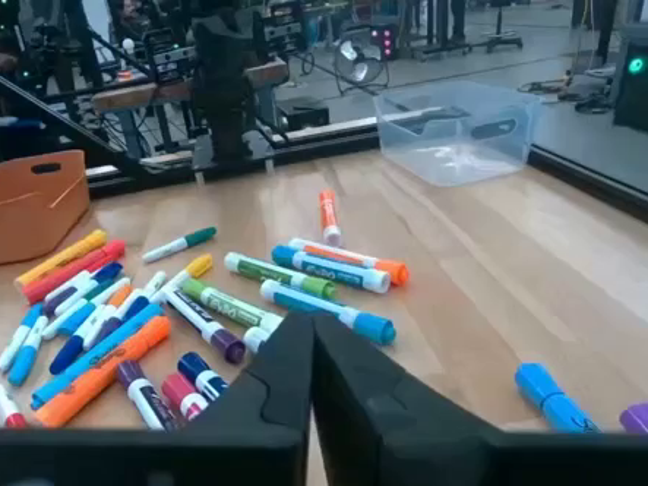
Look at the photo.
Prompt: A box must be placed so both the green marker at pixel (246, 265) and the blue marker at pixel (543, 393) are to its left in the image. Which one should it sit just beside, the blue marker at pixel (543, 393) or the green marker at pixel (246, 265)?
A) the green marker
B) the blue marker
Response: B

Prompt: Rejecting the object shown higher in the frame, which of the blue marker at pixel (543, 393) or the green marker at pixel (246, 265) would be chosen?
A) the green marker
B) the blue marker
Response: B

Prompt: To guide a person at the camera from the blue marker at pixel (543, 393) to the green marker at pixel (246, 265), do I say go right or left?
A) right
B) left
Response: B

